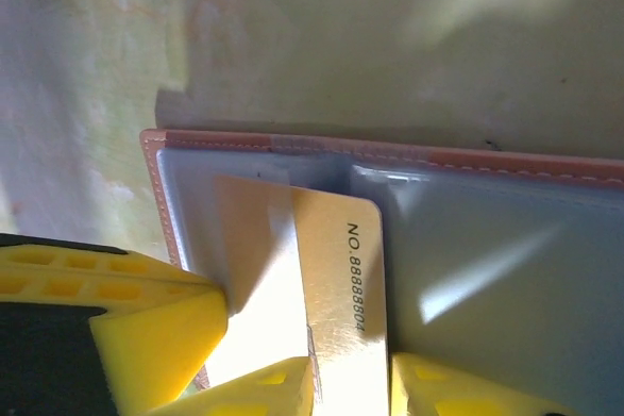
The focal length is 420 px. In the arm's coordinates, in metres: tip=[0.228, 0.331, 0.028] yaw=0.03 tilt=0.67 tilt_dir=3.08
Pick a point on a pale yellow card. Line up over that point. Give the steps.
Pale yellow card: pixel (331, 265)
Going straight down, the gripper lands at: (367, 358)
Gap right in the image ≈ -0.010 m
Gap up in the image ≈ 0.022 m
Image right, in the arm's axes = (cos(yaw), sin(yaw)) = (cos(0.03), sin(0.03)) = (1.000, 0.030)
Image up, in the arm's axes = (-sin(yaw), cos(yaw)) = (-0.030, 1.000)
Move = gap right × image right + gap up × image up = -0.010 × (1.000, 0.030) + 0.022 × (-0.030, 1.000) = (-0.011, 0.022) m
Target = tip + move = (0.228, 0.331) + (-0.011, 0.022) = (0.217, 0.353) m
Distance to move = √((-0.011)² + 0.022²) = 0.025 m
Lined up before the move (within 0.02 m)? 0.025 ≥ 0.02, so no
